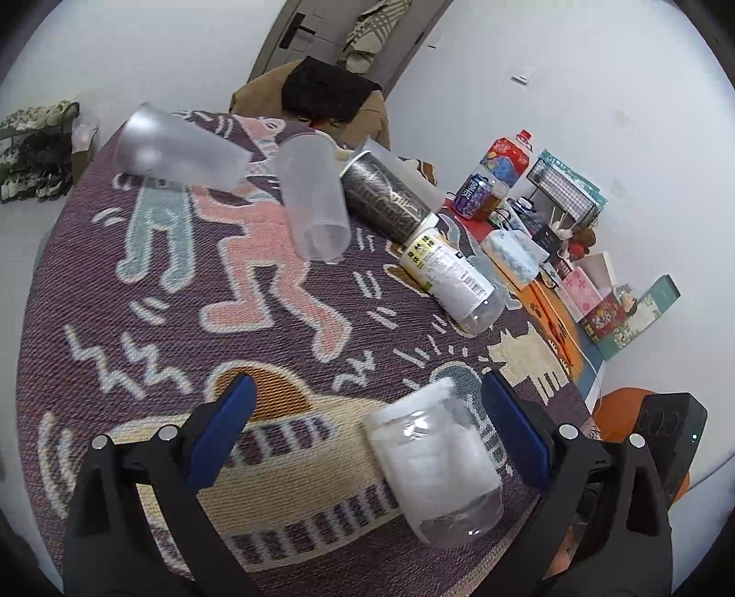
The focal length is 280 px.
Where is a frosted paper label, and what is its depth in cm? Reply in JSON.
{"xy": [442, 270], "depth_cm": 30.9}
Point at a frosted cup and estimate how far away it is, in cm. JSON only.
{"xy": [312, 194], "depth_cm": 26.4}
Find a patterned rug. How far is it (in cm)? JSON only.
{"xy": [164, 289], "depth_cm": 17.8}
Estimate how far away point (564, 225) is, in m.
0.710
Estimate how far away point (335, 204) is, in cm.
27.0
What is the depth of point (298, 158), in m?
0.291
